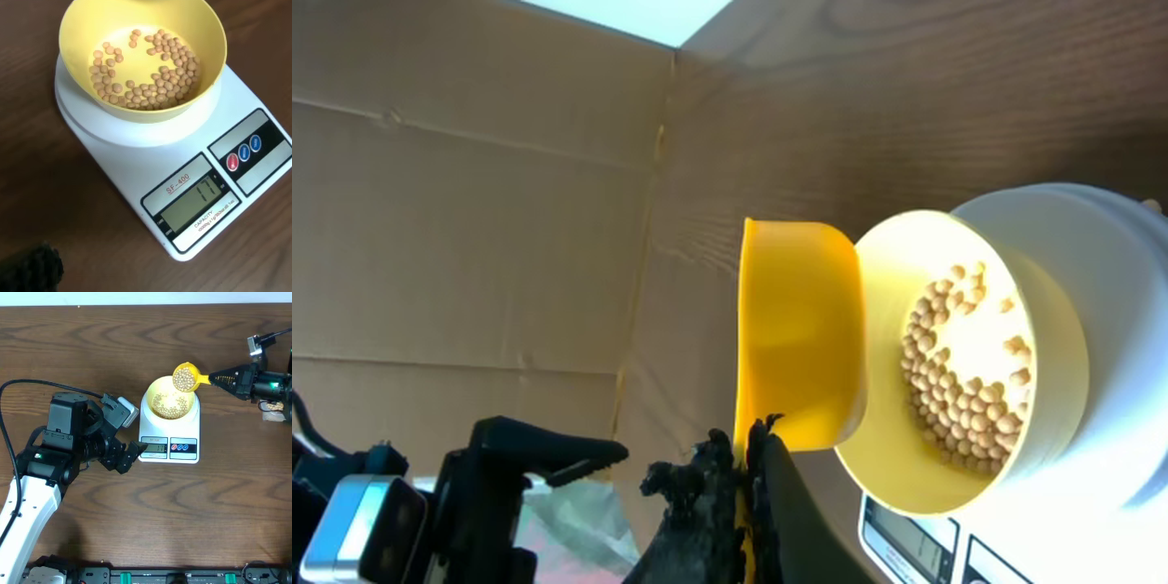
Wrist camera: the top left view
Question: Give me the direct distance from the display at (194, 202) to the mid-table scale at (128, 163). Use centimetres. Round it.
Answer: My estimate is 6 cm.

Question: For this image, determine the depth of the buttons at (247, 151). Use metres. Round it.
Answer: Looks like 0.26 m.

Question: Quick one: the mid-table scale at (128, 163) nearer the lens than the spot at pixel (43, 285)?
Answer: no

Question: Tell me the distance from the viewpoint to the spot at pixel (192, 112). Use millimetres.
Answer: Roughly 247 mm.

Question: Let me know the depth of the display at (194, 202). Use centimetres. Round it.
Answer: The depth is 24 cm.

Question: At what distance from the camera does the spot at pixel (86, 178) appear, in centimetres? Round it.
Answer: The camera is 27 cm from the spot at pixel (86, 178).

